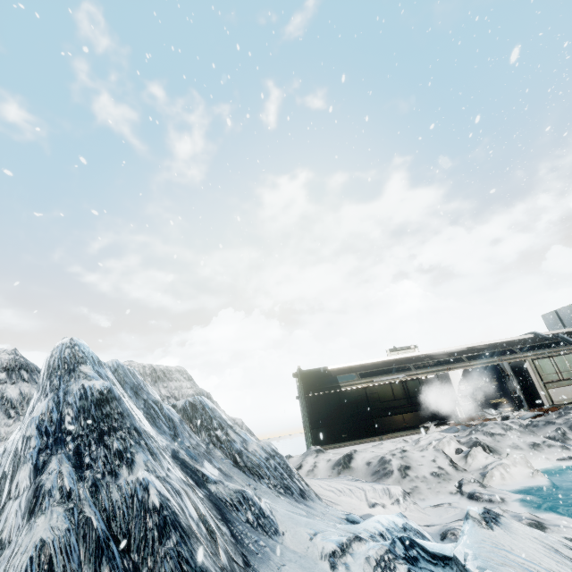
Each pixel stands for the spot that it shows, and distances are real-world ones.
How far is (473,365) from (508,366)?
1.80m

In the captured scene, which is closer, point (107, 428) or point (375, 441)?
point (107, 428)

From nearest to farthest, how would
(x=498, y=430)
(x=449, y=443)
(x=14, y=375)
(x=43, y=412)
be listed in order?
(x=43, y=412) → (x=14, y=375) → (x=449, y=443) → (x=498, y=430)

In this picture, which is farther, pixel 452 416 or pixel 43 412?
pixel 452 416

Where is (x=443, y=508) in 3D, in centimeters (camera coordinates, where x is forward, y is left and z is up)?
(791, -436, -617)

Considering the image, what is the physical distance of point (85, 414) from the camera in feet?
15.1

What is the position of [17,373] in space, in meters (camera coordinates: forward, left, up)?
(6.98, 6.56, -2.13)

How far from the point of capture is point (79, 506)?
3463 millimetres

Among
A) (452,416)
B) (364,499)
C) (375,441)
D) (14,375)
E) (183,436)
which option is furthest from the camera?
(452,416)

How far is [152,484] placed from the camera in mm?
3639

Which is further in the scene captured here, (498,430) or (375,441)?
(375,441)

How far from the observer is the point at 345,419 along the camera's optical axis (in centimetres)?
1656

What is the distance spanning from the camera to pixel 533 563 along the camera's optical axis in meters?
3.20

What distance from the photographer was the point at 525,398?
17.0 meters

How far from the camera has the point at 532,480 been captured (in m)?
9.07

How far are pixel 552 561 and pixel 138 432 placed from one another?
5657 millimetres

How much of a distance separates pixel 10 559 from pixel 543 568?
5.75 meters

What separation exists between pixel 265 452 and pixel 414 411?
1293 centimetres

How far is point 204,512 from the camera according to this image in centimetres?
400

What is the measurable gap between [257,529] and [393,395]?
48.0ft

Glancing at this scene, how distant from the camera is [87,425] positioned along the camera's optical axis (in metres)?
4.48

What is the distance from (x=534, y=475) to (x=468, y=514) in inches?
322

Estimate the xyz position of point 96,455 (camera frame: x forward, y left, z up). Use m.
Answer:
(4.10, 2.72, -2.43)
